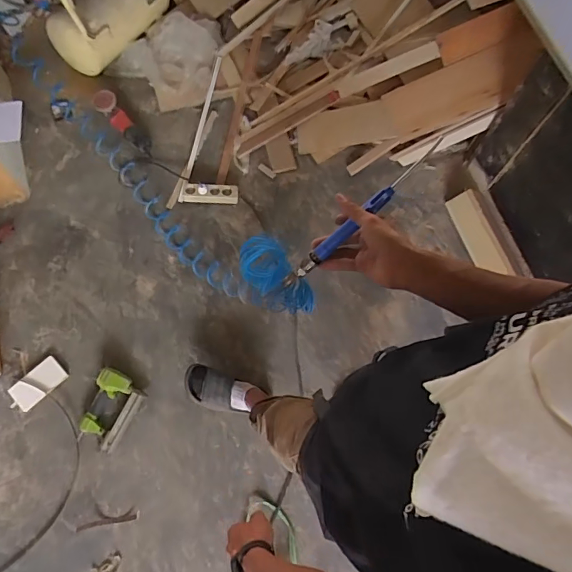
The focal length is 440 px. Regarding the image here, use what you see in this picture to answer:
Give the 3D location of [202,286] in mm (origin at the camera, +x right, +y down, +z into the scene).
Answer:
(-290, 1, 1541)

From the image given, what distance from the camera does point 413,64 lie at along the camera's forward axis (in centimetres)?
167.3

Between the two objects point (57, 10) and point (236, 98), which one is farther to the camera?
point (236, 98)

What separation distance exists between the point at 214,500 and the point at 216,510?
29mm

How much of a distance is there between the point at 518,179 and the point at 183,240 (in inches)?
48.07

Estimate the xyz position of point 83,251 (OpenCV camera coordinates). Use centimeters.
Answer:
(-72.0, -12.4, 158.2)

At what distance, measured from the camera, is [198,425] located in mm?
1399

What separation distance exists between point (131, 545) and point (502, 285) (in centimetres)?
128.5

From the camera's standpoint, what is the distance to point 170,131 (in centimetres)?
177.8

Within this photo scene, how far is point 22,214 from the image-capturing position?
1.598 meters

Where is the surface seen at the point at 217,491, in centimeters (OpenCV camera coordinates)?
(-20.6, 61.8, 133.7)

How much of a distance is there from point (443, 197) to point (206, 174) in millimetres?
935

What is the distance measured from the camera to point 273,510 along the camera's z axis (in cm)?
131.6

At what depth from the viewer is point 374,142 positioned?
176.8 cm

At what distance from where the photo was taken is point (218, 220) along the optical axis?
5.582 feet

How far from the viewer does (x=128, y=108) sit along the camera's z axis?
5.756 feet

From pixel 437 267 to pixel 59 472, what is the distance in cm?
133.4

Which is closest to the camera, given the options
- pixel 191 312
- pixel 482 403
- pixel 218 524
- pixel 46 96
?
pixel 482 403

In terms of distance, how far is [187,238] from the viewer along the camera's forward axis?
5.358 feet

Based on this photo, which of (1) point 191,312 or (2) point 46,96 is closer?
(1) point 191,312

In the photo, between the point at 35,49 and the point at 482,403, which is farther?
the point at 35,49

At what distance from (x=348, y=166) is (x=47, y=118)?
122.4 cm

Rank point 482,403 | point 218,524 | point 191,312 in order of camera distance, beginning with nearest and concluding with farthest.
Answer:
point 482,403 → point 218,524 → point 191,312
